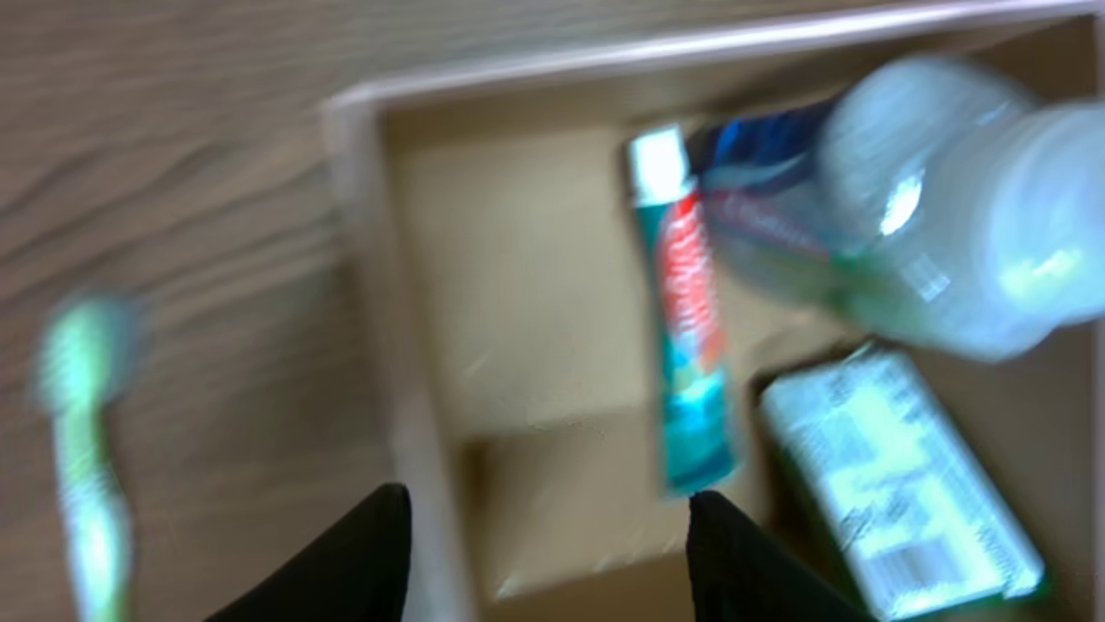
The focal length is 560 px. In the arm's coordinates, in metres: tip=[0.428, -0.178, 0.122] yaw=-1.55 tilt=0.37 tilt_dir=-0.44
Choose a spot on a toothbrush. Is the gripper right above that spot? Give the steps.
Toothbrush: pixel (90, 330)
Spot straight below the gripper: (499, 357)
Gap right in the picture ≈ -0.144 m
Gap up in the picture ≈ 0.013 m
Picture right, in the arm's axes = (cos(yaw), sin(yaw)) = (cos(-1.55), sin(-1.55)) = (0.021, -1.000)
Picture up, in the arm's axes = (-sin(yaw), cos(yaw)) = (1.000, 0.021)
Move = gap right * picture right + gap up * picture up = -0.144 * (0.021, -1.000) + 0.013 * (1.000, 0.021) = (0.010, 0.144) m
Target = tip + move = (0.428, -0.178) + (0.010, 0.144) = (0.438, -0.034) m
Distance to move = sqrt(0.010^2 + 0.144^2) = 0.144 m
Lined up (within 0.02 m)? 0.144 >= 0.02, so no
